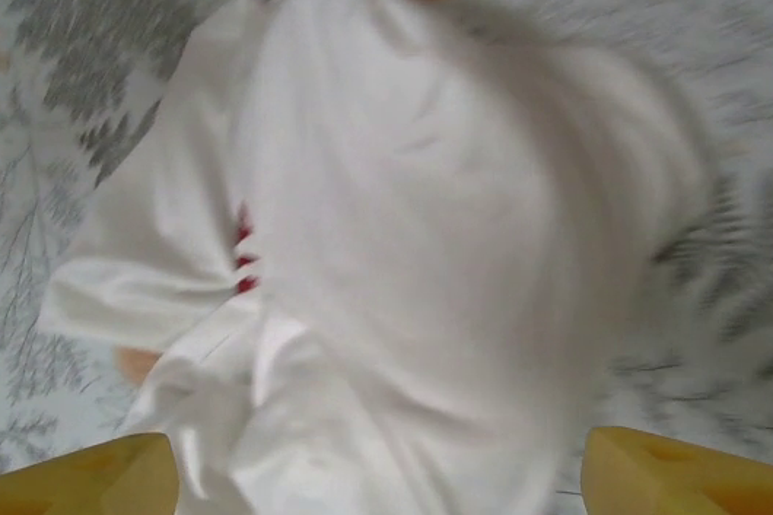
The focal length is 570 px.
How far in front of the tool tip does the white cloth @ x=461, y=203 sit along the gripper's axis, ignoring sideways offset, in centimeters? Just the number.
10.9
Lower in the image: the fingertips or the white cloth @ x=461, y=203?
the fingertips
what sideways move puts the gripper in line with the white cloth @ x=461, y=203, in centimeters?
right 2.9
